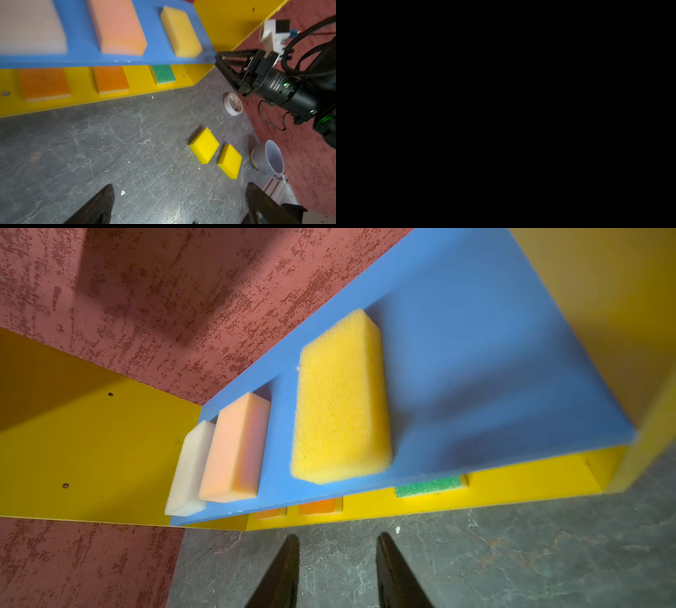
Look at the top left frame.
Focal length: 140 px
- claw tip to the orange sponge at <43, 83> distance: 32.4 cm
